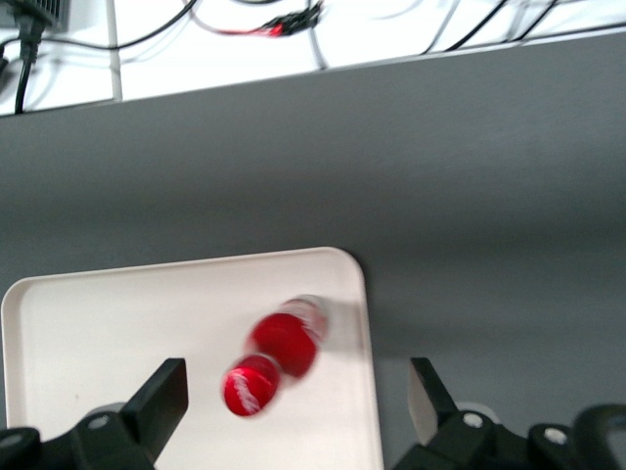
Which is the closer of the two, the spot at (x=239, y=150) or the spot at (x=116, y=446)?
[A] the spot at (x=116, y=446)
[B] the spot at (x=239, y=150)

[A]

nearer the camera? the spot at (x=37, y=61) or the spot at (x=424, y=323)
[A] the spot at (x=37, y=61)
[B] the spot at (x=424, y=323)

[B]

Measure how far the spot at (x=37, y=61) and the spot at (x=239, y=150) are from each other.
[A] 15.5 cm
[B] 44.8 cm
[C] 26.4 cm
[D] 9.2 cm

[C]

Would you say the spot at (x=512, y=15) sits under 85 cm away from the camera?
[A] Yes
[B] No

[A]

